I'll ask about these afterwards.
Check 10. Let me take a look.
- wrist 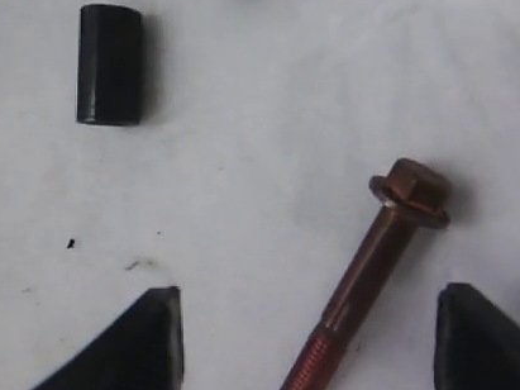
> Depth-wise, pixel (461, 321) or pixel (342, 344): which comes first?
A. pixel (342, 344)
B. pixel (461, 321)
B
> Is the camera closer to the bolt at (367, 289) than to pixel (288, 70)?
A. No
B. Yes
B
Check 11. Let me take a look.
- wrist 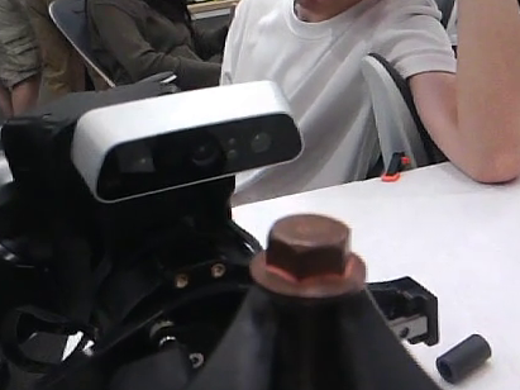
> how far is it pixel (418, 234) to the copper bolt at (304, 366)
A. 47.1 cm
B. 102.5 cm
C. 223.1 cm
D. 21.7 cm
A
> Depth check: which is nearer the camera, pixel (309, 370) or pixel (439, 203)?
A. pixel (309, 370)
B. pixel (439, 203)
A
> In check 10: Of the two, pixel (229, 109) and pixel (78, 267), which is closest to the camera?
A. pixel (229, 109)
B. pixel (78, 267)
A
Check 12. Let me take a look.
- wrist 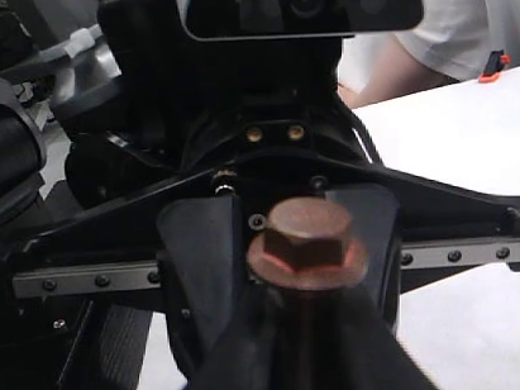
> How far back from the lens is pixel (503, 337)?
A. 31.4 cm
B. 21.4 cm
A
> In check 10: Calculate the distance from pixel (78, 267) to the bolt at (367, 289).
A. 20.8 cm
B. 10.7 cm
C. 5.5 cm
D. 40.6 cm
B
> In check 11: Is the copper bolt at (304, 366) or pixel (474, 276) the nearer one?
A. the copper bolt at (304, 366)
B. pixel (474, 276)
A
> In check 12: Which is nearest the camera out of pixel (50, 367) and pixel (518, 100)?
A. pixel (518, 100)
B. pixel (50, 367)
B
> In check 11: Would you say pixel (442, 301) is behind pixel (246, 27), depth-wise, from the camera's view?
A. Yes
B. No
B
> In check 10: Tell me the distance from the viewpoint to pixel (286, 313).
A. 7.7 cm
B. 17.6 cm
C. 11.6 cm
B
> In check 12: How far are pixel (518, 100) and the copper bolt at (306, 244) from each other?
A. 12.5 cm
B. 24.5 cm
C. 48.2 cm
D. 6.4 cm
C
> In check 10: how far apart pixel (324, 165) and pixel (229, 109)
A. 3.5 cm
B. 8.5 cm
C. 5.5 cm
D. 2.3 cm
A
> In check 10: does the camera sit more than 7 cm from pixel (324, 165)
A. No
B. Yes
B
